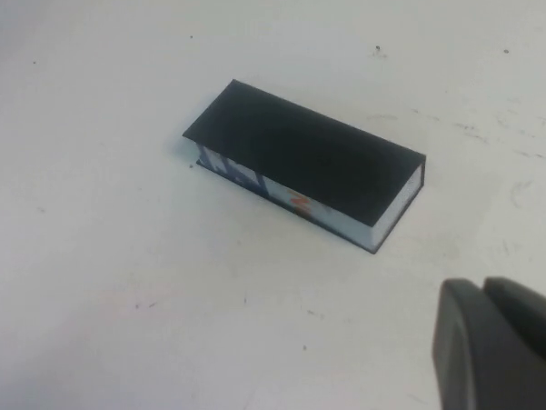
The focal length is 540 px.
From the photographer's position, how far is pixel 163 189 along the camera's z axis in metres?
0.465

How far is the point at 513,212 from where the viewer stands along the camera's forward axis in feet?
1.211

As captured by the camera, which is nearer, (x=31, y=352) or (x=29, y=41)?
(x=31, y=352)

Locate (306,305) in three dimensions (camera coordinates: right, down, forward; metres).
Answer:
(0.023, 0.069, 0.372)

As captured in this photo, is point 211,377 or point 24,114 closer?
point 211,377

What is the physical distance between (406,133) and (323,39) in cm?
15.1

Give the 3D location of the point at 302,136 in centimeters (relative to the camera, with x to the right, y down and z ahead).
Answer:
(2.2, -5.1, 40.7)

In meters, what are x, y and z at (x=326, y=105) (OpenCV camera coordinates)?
(0.046, -0.084, 0.469)

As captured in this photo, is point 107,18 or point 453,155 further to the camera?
point 107,18

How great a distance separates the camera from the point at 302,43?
533 millimetres

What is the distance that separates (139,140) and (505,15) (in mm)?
345

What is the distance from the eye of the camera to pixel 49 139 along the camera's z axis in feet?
1.760

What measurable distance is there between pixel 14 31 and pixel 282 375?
56.3 centimetres

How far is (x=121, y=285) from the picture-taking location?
0.413 m

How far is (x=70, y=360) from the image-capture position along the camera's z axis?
380 mm

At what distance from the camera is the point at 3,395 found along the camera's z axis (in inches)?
14.54

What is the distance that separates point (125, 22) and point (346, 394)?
1.603 ft

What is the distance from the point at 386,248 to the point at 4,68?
500mm

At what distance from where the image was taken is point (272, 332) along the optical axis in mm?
365

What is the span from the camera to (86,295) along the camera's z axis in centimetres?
41.3

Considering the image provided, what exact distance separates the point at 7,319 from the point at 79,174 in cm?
14.5
